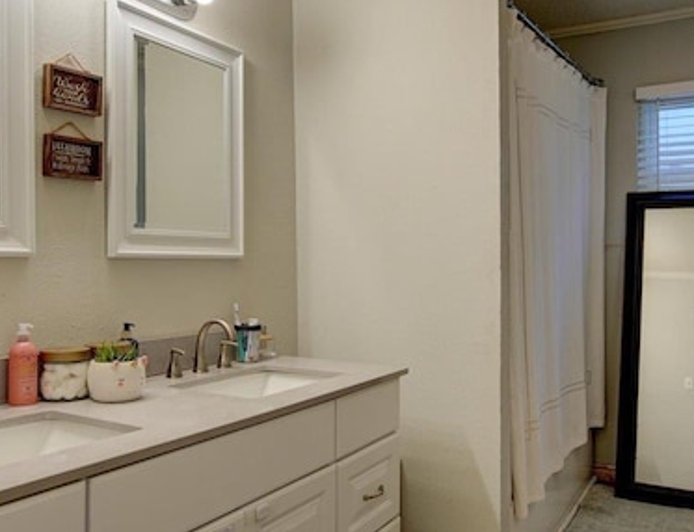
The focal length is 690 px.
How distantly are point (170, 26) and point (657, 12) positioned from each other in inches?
104

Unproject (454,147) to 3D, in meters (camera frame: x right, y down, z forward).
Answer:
(0.37, -0.41, 2.36)

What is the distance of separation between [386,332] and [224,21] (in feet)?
4.01

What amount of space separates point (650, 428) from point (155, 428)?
2.88 m

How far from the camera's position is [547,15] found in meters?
3.63

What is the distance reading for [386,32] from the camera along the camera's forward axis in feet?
8.19

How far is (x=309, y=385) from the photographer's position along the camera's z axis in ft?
6.14

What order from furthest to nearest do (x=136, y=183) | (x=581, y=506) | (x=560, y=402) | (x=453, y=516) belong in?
(x=581, y=506), (x=560, y=402), (x=453, y=516), (x=136, y=183)

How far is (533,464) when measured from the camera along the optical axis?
248 cm

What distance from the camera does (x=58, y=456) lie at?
47.1 inches

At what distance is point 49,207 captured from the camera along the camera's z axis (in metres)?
1.78

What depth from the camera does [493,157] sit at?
229cm

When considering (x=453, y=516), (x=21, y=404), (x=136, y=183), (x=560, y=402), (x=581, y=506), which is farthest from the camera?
(x=581, y=506)

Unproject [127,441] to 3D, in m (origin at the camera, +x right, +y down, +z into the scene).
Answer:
(-0.41, 0.33, 1.29)

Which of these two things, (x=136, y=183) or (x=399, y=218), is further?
(x=399, y=218)

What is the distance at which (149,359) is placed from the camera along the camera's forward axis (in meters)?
2.03

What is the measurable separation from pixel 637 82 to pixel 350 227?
2.06 m

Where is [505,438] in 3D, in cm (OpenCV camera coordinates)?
(54, 59, 234)

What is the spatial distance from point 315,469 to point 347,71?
1.50 m

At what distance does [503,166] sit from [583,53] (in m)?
1.90

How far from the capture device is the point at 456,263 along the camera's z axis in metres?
2.37

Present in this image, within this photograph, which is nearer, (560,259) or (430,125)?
(430,125)

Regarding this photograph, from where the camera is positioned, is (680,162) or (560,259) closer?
(560,259)
